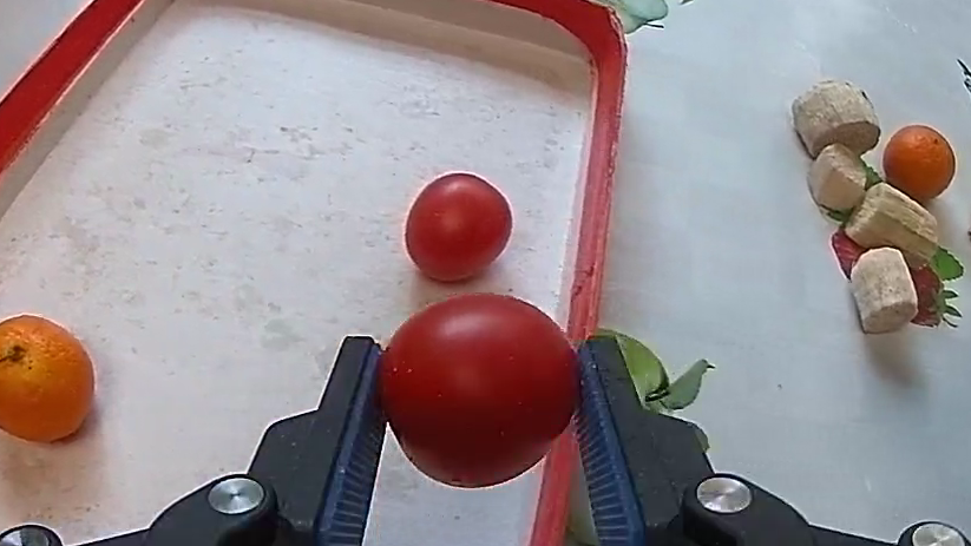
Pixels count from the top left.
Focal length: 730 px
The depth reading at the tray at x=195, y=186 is 24.0 cm.
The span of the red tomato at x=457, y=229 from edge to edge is 3.3 cm.
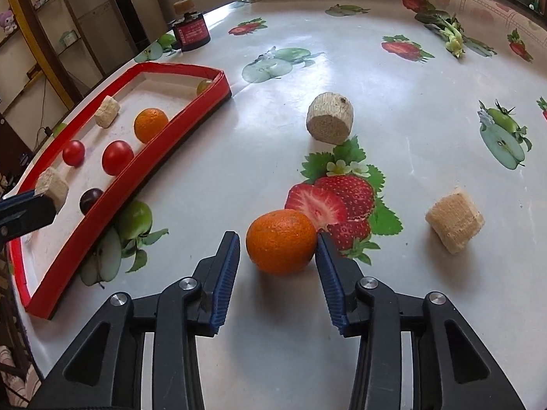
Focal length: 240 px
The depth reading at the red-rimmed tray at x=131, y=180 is 16.3 cm.
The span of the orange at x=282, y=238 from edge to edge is 3.4 cm.
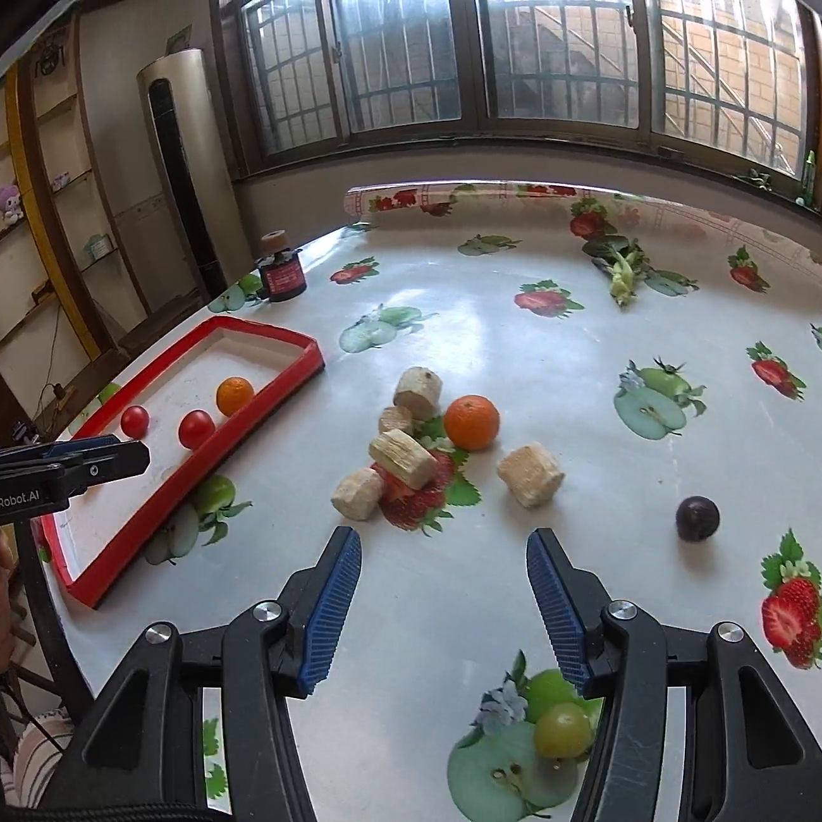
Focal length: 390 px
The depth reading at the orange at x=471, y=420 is 24.2 cm.
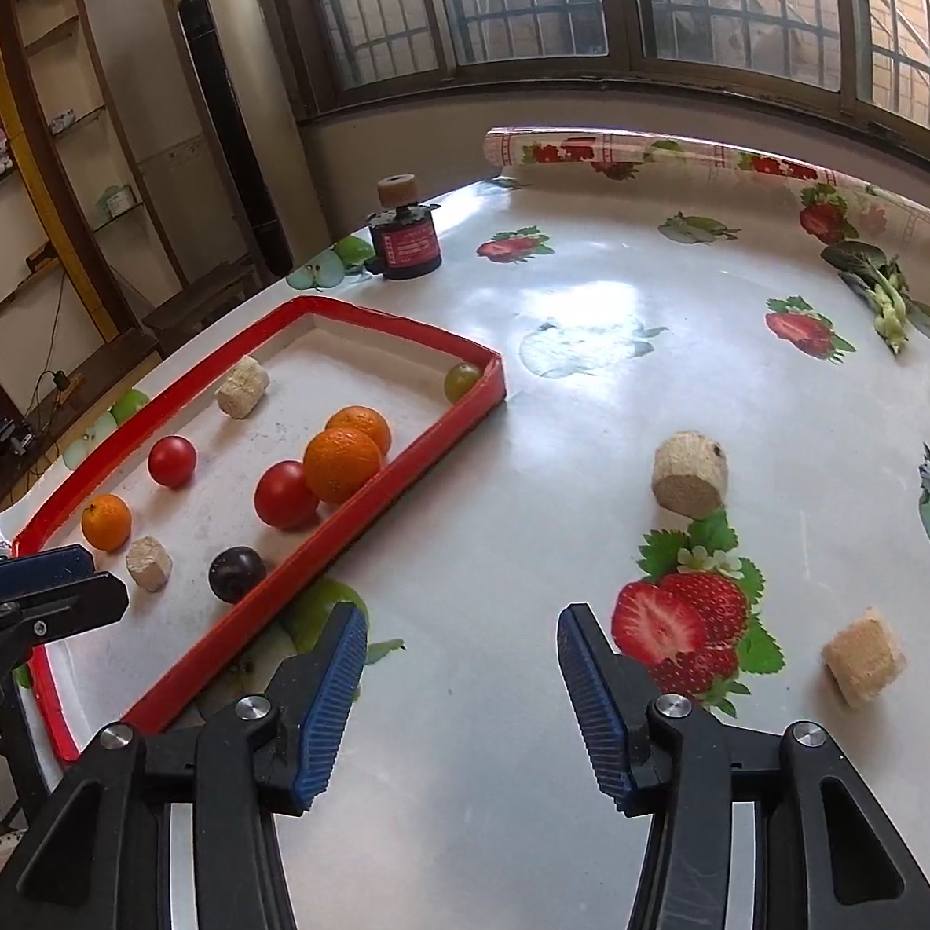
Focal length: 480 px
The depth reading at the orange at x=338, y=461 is 20.3 cm.
